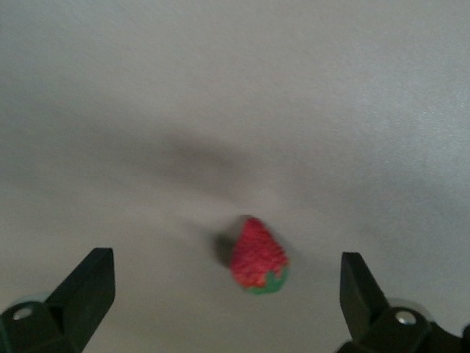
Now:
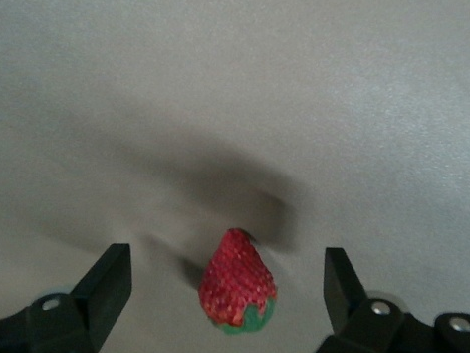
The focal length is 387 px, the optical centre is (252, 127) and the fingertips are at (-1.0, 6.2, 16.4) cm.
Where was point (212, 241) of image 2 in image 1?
[228, 223]
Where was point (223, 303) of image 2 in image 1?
[248, 272]
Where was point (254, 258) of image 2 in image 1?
[268, 238]
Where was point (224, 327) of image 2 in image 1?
[251, 289]
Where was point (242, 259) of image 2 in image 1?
[260, 239]
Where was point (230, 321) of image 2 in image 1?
[255, 284]
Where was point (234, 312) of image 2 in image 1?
[257, 278]
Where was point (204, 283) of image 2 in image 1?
[231, 259]
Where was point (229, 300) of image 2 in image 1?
[252, 269]
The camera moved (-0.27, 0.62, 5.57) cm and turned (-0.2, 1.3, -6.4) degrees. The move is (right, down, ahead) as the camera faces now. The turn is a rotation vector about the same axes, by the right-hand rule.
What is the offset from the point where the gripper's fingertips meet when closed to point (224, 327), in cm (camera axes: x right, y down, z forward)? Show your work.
In image 1: (251, 289)
Lens distortion: small
Without the rotation = (251, 289) rotated by (0.2, -1.3, 6.4) degrees = (224, 286)
Parallax in y = 286 - 327 = -41 px
Pixels from centre = 286 - 127 = 159 px
Depth = (focal length * move down - pixels from centre * move ahead) / parallax = (387 * 0.62 - 159 * 5.57) / (-41) = (239.94 - 885.63) / (-41) = -645.69 / (-41) = 15.7 cm
Right of the camera = (x - centre x) * depth / focal length = (224 - 252) * 15.7 / 387 = -1.1 cm
Down from the camera = (y - centre y) * depth / focal length = (327 - 127) * 15.7 / 387 = 8.1 cm
From the fingertips = (right, down, depth) - fingertips = (-1.1, 8.1, 15.7) - (-1.0, 6.2, 16.4) = (-0.1, 1.9, -0.7) cm
Would closing now pinch that exact spot? no
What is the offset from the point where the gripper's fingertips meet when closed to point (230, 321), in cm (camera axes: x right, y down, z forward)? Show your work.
In image 1: (255, 284)
Lens distortion: small
Without the rotation = (255, 284) rotated by (0.2, -1.3, 6.4) degrees = (229, 281)
Parallax in y = 281 - 321 = -40 px
Pixels from centre = 281 - 127 = 154 px
Depth = (focal length * move down - pixels from centre * move ahead) / parallax = (387 * 0.62 - 154 * 5.57) / (-40) = (239.94 - 857.78) / (-40) = -617.84 / (-40) = 15.4 cm
Right of the camera = (x - centre x) * depth / focal length = (230 - 252) * 15.4 / 387 = -0.9 cm
Down from the camera = (y - centre y) * depth / focal length = (321 - 127) * 15.4 / 387 = 7.7 cm
From the fingertips = (right, down, depth) - fingertips = (-0.9, 7.7, 15.4) - (-1.0, 6.2, 16.4) = (0.1, 1.5, -1.0) cm
Would closing now pinch that exact spot? maybe
